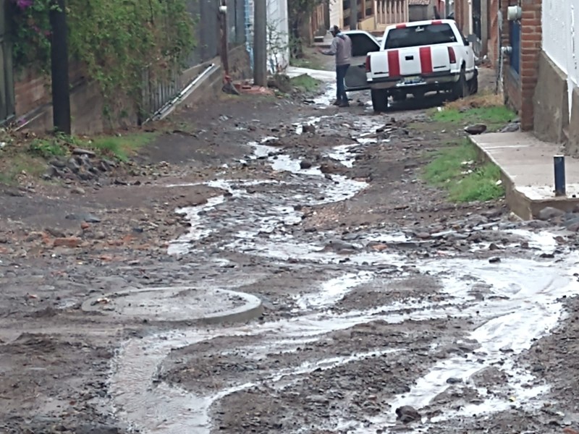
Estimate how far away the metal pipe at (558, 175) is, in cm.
1018.8
